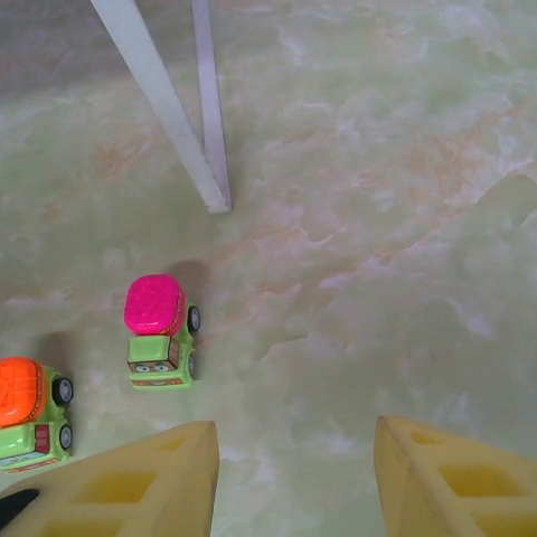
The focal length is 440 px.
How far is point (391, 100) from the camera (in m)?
0.273
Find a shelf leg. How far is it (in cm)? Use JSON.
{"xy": [168, 101], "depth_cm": 16.8}
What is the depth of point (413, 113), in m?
0.267
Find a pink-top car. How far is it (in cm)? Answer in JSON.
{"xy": [159, 330], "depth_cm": 19.8}
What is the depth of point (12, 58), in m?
0.323
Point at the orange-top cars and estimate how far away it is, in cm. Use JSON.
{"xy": [26, 408], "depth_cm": 18.9}
